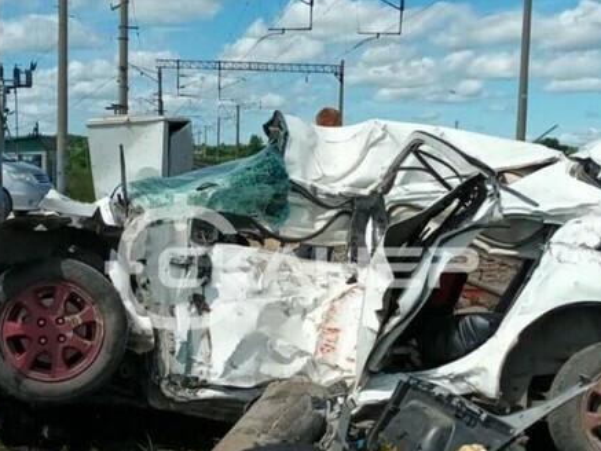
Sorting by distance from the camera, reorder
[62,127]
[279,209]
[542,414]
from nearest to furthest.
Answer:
[542,414], [279,209], [62,127]

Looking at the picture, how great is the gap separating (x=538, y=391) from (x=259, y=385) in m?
1.44

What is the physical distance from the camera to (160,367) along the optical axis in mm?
4986

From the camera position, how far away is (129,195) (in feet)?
17.5

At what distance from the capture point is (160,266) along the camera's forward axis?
5057 mm

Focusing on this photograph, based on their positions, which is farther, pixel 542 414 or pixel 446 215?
pixel 446 215

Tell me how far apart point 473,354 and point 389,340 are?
425 mm

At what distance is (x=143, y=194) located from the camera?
5.29 m

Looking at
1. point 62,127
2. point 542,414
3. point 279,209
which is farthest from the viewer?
point 62,127

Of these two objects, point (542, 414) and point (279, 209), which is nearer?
point (542, 414)

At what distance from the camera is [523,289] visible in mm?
5038

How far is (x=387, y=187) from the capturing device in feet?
17.7

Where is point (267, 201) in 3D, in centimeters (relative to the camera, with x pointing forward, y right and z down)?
(531, -18, -13)

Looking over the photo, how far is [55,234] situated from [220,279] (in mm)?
897

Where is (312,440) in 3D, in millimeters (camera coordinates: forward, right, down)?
(4643, 58, 1009)

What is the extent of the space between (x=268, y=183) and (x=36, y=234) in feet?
4.05

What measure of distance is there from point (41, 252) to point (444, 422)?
2224 millimetres

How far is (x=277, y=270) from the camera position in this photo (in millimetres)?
5127

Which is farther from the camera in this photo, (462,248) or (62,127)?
(62,127)

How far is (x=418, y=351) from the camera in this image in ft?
18.5

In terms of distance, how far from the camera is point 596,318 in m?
4.99

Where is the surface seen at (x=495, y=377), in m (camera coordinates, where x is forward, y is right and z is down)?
(4.88, 0.96, 0.75)

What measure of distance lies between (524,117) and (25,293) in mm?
19591
